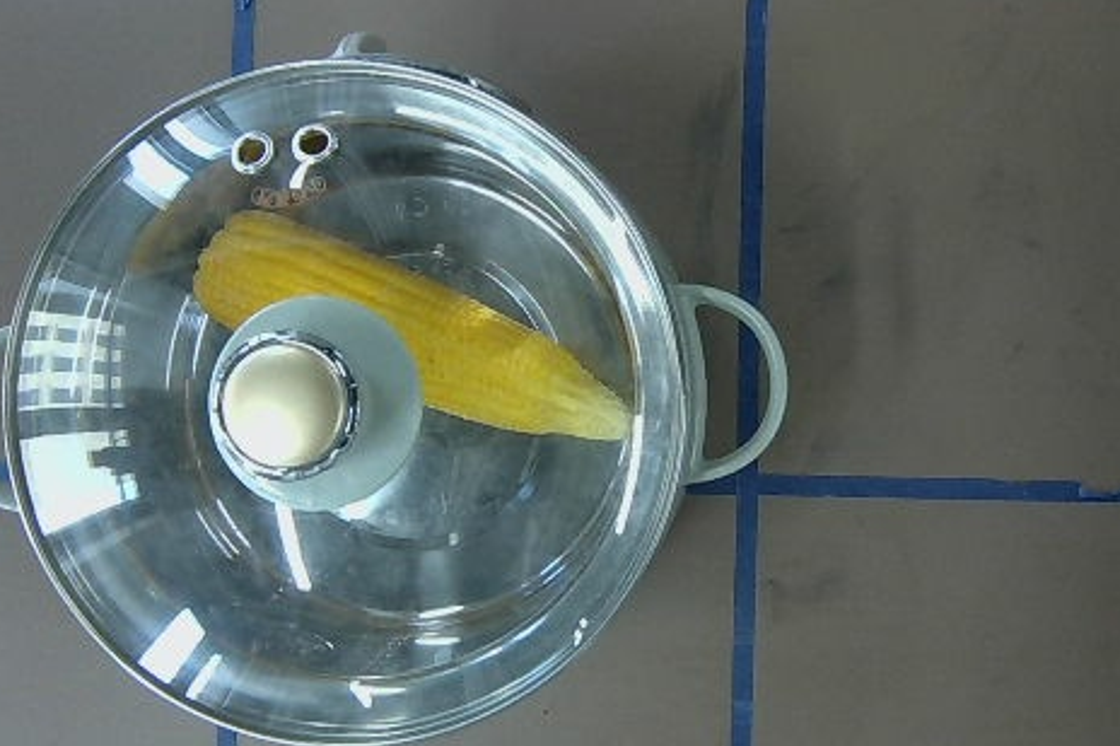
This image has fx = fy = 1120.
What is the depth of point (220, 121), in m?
0.396
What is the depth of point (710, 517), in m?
0.521
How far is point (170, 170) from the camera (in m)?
0.402
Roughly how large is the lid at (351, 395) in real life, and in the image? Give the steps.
Actual size: about 24.3 cm
Opposite edges: (113, 660), (574, 148)
Size in the image = sqrt((574 - 113)^2 + (660 - 148)^2) = 689 px
